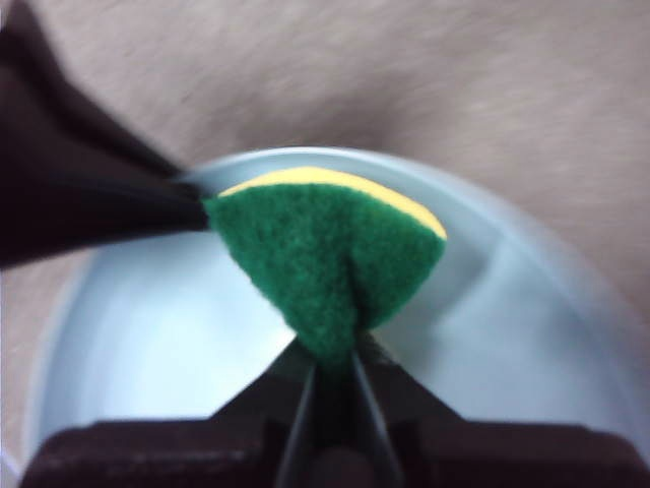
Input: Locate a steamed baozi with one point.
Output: I can't tell, because I don't see any steamed baozi.
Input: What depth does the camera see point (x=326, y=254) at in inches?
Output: It's about 5.4 in away.
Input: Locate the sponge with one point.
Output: (x=331, y=255)
